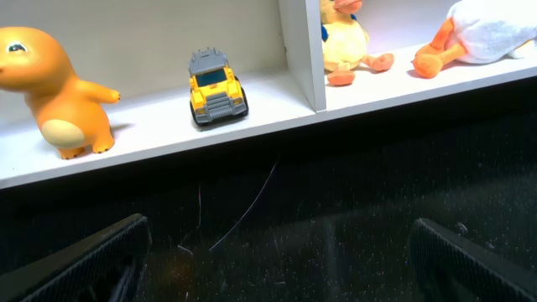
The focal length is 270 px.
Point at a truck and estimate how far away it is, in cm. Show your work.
Pixel: (219, 101)
Opposite edges: (206, 50), (222, 118)
Apparent span = sqrt((222 - 206)^2 + (118 - 50)^2) = 70 px
Real span: about 7.9 cm
Distance = focal length * real span / apparent span = 270 * 7.9 / 70 = 30.5 cm
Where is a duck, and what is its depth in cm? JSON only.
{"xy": [346, 38], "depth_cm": 33.7}
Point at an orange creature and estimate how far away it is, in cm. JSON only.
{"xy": [64, 99], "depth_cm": 27.2}
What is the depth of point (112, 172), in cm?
44.9
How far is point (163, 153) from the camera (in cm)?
30.7
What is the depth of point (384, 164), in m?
0.354
